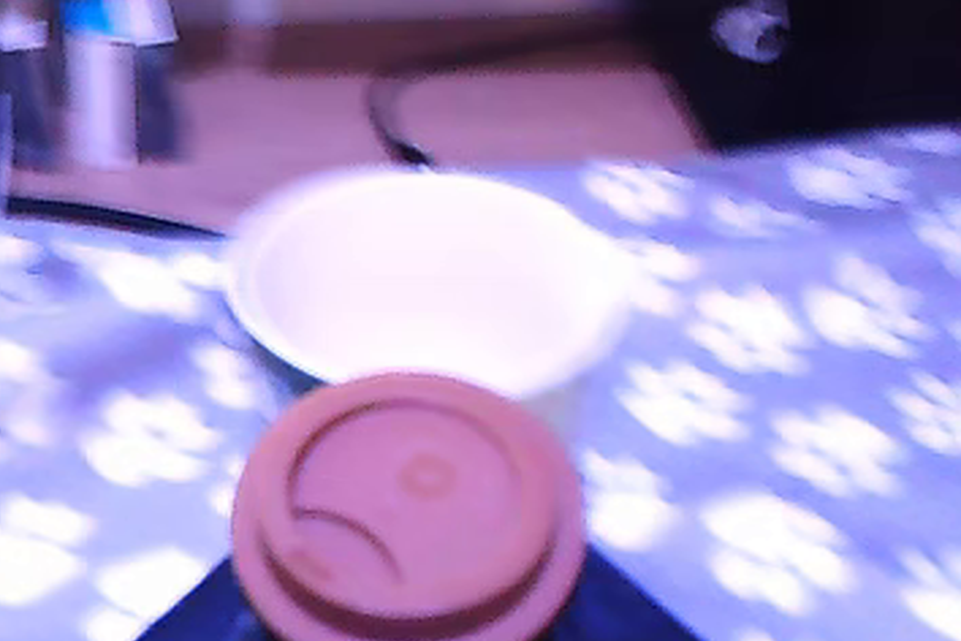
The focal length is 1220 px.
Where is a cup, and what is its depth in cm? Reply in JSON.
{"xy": [422, 275], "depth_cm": 30.4}
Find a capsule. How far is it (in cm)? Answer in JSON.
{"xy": [405, 541], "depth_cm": 10.0}
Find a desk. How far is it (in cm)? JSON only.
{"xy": [889, 506], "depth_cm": 31.1}
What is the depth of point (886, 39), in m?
0.528
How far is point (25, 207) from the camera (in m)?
0.430
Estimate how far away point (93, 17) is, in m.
0.447
